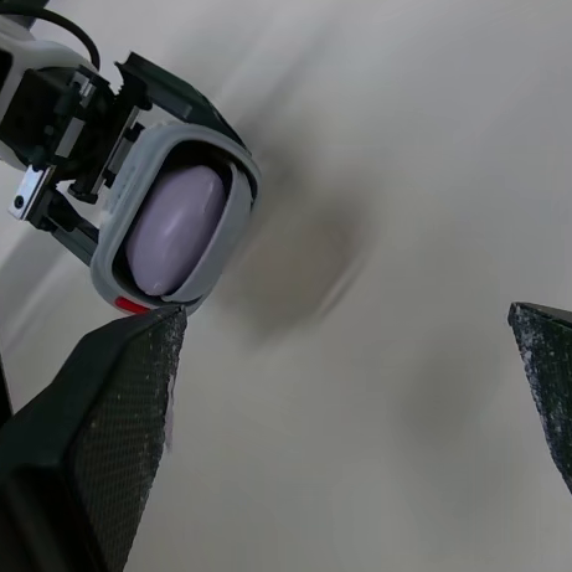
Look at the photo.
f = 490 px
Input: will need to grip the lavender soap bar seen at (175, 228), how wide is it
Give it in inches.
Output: around 1.0 in
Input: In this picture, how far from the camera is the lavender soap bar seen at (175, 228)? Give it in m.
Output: around 0.166 m
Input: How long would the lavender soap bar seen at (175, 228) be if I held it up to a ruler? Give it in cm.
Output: around 4.9 cm
